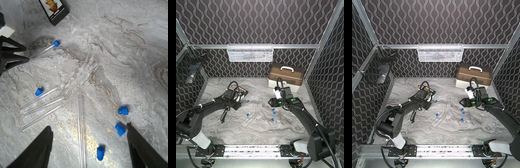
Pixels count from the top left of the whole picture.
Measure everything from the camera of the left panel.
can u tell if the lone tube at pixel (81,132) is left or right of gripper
Left
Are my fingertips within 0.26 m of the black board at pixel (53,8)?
No
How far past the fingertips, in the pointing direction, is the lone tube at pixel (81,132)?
About 10.2 cm
